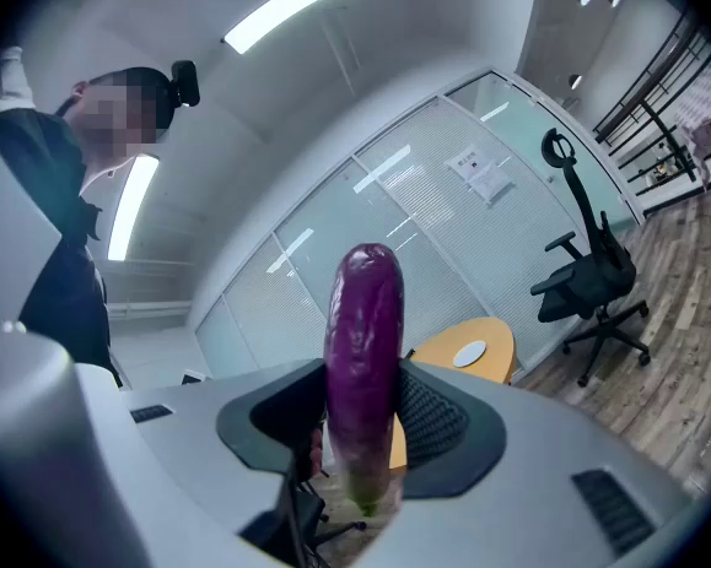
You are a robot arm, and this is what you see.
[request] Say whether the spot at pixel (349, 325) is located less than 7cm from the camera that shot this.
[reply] No
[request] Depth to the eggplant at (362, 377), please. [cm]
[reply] The camera is 8.8cm from the eggplant at (362, 377).
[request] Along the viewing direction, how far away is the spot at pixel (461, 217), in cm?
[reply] Depth: 123.8cm.
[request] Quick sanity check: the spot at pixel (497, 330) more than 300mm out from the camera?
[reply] Yes
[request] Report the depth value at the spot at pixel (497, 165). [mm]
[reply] Looks like 1097mm.
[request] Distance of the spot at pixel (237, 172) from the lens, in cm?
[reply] I'd estimate 207.7cm.
